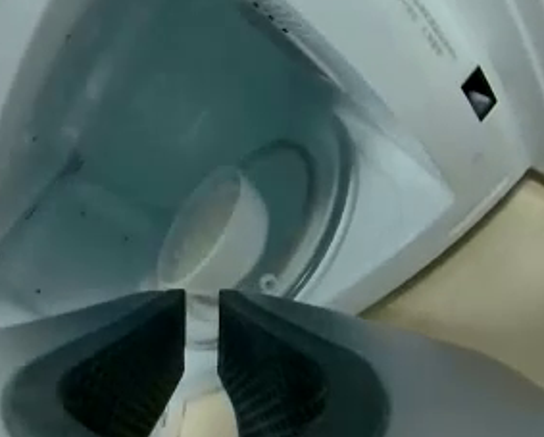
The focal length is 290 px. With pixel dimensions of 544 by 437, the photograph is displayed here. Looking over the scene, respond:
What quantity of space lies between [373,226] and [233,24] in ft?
0.853

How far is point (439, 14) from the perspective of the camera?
0.281 ft

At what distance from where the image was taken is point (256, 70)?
0.320 m

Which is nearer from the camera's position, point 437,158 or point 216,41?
point 437,158

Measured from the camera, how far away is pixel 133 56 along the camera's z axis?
0.910 ft

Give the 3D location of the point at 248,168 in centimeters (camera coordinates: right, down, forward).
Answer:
(-2.5, -5.5, 32.7)

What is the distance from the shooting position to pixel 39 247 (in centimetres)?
24.5

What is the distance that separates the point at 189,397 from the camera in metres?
0.277

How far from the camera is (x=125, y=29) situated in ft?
0.757

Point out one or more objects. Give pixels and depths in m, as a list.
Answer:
- bowl (214, 226): 0.189 m

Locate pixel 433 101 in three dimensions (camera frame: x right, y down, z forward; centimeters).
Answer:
(6.8, -4.4, 11.1)

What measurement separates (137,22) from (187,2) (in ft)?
0.200

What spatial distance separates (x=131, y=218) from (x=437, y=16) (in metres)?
0.402

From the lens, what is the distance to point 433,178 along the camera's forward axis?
0.503 feet

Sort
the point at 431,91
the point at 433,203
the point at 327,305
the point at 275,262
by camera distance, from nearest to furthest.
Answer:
the point at 431,91, the point at 433,203, the point at 327,305, the point at 275,262

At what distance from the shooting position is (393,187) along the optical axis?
17.5 cm

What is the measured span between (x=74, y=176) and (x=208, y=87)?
0.219 meters

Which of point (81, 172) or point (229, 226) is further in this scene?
point (81, 172)
